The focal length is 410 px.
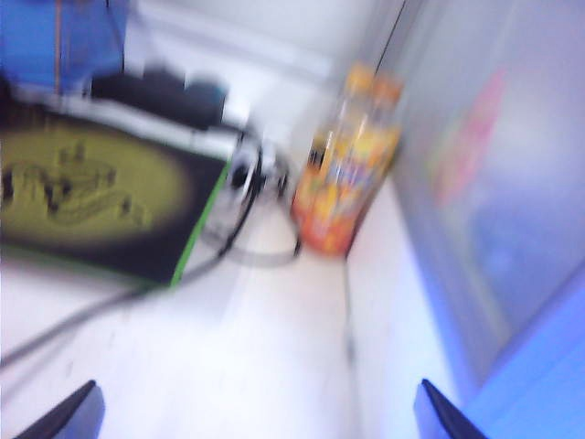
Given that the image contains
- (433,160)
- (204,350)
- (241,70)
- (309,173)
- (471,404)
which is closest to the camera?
(471,404)

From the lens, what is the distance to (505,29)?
0.34 meters

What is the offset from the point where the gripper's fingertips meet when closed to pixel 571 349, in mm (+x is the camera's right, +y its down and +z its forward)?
(125, 19, 81)

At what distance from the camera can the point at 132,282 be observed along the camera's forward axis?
317mm

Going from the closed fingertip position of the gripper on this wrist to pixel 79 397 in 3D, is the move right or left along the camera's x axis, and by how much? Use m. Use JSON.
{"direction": "left", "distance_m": 0.035}

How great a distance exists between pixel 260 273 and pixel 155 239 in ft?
0.45

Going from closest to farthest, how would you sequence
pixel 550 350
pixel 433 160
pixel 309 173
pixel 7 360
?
pixel 550 350, pixel 7 360, pixel 433 160, pixel 309 173

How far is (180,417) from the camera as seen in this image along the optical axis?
0.31m

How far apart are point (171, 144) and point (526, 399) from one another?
0.44 meters

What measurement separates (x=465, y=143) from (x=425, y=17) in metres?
0.32

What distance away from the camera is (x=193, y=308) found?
1.288ft

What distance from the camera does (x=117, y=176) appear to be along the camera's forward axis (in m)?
0.42

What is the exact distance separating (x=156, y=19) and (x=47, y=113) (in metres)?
0.28

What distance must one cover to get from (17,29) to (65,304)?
1.146 ft

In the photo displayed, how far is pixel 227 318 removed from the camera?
395 mm

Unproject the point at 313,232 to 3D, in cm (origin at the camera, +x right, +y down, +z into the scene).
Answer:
(1.9, 1.8, 51.0)

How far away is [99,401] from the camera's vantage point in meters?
0.09

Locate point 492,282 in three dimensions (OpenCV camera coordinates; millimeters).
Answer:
(117, 38, 251)

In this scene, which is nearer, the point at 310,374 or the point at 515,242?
the point at 515,242

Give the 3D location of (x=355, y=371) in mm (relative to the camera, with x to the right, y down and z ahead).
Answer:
(53, 142, 385)

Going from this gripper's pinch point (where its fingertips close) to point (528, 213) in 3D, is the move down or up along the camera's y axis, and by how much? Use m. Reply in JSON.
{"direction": "up", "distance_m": 0.040}

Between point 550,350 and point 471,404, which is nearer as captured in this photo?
point 550,350

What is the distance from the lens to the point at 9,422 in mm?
269

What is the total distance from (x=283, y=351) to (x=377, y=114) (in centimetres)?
25.5

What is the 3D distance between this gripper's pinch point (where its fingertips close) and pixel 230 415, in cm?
25.4

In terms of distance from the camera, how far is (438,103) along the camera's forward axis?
0.43 metres
